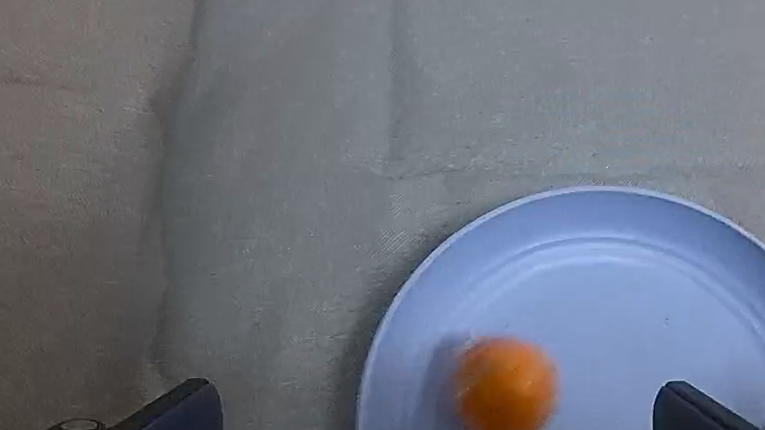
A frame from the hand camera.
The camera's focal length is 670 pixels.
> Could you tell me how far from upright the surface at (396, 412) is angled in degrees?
58
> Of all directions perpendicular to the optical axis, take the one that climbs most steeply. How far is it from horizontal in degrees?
30
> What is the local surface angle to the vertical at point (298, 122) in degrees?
90
